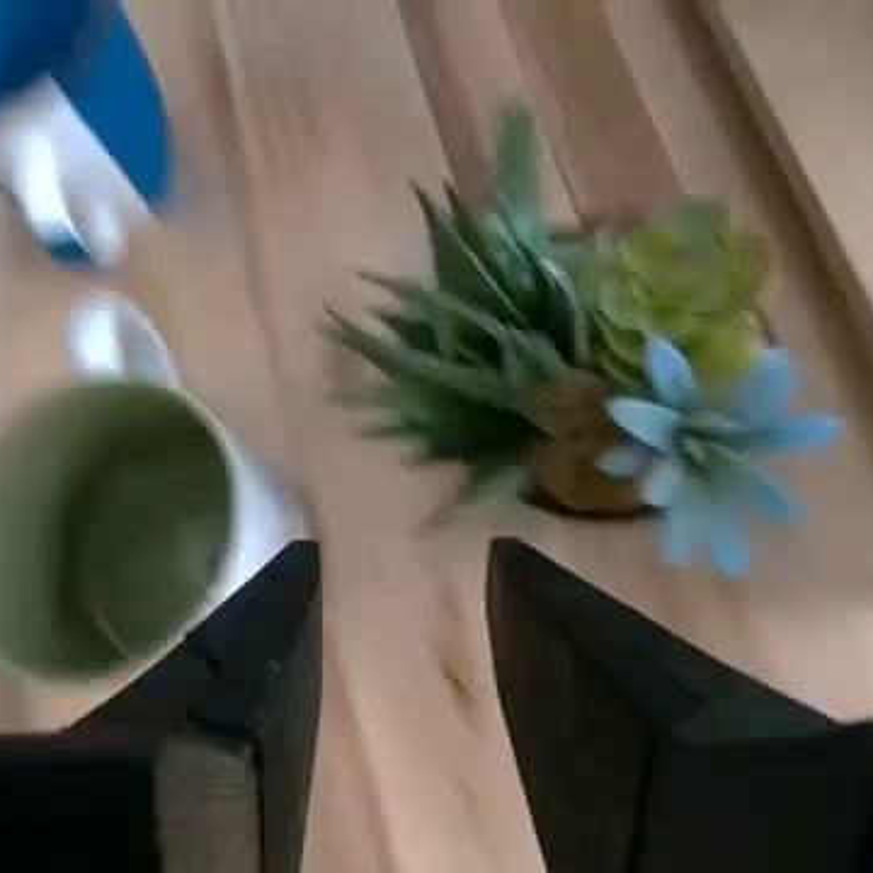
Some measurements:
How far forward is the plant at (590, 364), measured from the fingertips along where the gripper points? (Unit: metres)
0.118
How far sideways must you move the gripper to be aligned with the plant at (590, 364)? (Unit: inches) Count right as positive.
2.4
